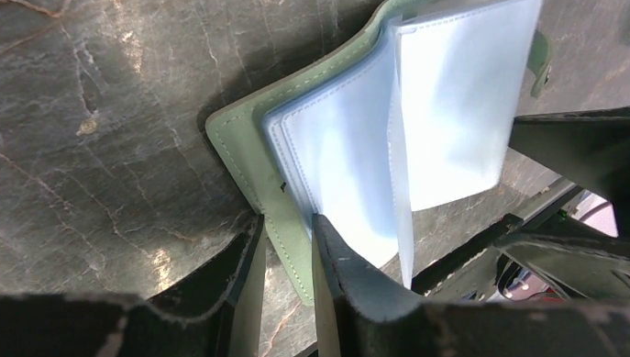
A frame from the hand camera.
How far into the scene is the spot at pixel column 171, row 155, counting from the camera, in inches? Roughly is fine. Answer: Depth: 4in.
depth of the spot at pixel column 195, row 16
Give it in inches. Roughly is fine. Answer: Looks like 4in.
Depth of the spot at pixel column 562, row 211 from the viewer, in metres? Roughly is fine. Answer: Roughly 0.49m.
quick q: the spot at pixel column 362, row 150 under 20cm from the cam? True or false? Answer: True
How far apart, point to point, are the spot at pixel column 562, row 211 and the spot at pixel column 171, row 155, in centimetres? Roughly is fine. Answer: Roughly 50cm in a straight line.
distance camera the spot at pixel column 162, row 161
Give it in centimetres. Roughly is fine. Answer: Approximately 11cm.
